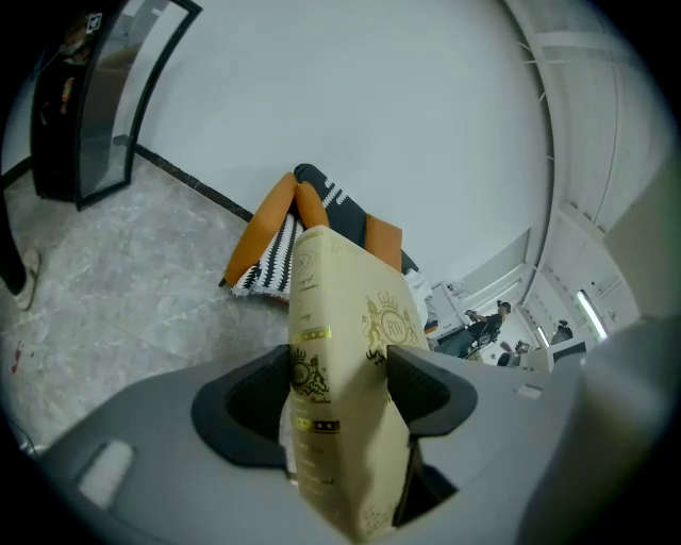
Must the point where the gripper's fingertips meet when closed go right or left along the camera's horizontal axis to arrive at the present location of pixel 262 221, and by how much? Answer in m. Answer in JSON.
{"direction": "left", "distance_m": 0.248}

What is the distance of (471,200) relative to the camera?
113.4 cm

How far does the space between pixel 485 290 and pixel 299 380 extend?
409.6 cm

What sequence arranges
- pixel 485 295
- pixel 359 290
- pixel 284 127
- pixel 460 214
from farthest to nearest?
pixel 485 295
pixel 460 214
pixel 284 127
pixel 359 290

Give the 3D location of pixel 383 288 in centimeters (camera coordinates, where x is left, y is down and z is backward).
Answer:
(-4.2, 2.0, -15.0)

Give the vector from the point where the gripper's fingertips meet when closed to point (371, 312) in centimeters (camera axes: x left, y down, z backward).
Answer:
(-1.8, -1.7, -1.7)

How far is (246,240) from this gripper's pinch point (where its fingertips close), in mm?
516

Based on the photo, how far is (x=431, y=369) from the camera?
7.0cm

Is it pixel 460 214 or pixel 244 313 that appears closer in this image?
pixel 244 313

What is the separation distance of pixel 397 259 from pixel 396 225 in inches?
11.75

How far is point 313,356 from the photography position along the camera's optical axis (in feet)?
0.317

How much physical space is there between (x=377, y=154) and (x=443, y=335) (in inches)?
109.10

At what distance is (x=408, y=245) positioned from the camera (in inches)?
56.23

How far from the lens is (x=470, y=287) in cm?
224.9

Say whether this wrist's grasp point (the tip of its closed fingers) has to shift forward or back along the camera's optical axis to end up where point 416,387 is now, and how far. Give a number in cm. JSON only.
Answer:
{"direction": "back", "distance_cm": 3.5}

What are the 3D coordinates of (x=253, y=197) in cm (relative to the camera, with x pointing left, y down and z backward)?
(58.8, -48.4, -98.9)

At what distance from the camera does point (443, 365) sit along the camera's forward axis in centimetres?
7.0

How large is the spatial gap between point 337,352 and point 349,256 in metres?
0.078

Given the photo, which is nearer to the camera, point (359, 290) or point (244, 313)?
point (359, 290)

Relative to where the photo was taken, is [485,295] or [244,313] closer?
[244,313]

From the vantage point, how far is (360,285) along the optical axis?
0.131 metres

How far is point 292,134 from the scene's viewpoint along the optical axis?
755 millimetres

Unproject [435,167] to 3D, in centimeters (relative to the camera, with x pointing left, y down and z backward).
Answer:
(-68.3, -70.9, -93.9)

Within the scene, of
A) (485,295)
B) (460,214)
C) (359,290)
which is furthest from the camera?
(485,295)

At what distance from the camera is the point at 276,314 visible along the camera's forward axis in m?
0.884

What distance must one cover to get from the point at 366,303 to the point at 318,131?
3.399ft

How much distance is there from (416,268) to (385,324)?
1.646m
